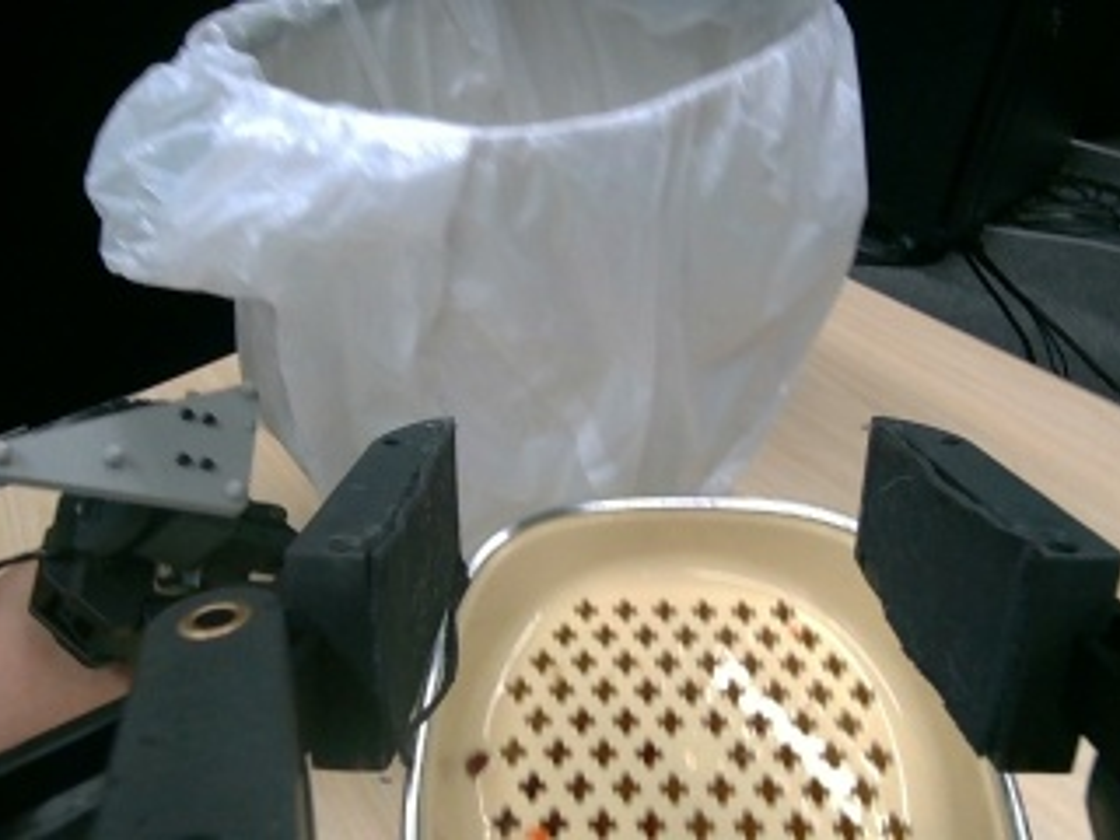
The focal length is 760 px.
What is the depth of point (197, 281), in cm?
21.8
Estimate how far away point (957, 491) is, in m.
0.081
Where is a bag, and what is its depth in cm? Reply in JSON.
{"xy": [509, 201], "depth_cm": 19.3}
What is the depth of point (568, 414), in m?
0.247
